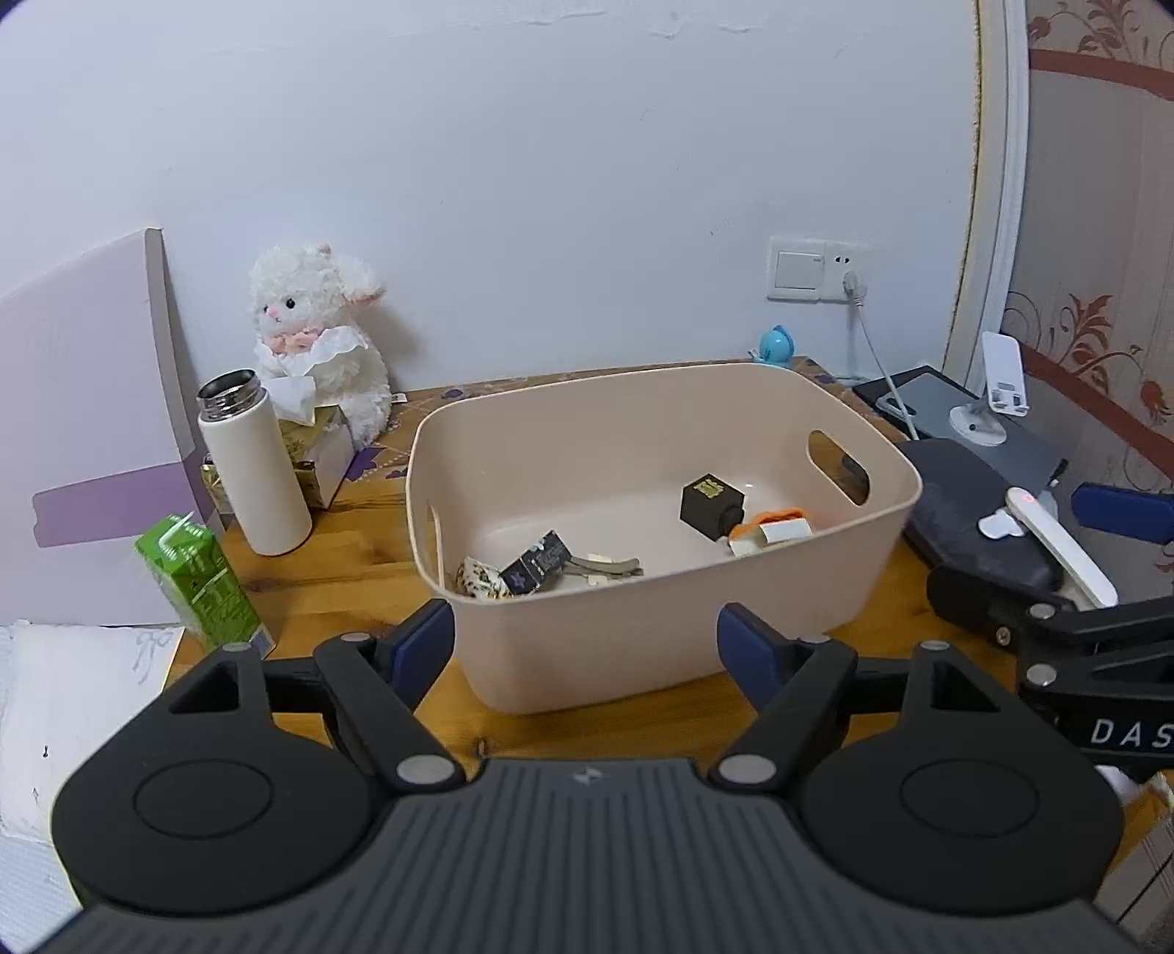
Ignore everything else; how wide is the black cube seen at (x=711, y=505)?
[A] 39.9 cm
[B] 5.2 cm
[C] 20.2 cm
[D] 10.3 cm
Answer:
[B]
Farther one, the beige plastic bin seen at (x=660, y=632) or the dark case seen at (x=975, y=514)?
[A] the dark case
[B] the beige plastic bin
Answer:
[A]
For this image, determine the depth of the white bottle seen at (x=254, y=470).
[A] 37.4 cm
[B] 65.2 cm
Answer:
[A]
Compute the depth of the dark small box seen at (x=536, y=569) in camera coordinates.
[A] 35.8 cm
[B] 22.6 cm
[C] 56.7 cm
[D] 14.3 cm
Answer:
[A]
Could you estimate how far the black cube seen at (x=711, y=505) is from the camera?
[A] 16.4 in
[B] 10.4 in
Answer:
[A]
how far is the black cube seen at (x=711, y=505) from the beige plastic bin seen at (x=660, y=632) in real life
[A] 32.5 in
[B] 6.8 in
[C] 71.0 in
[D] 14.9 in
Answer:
[B]
